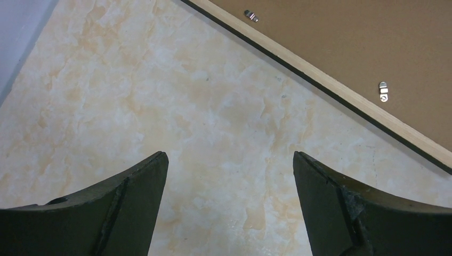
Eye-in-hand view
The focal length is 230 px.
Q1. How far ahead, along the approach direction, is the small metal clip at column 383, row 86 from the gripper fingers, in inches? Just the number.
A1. 5.2

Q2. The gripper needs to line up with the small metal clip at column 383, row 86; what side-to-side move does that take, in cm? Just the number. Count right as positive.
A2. +18.3

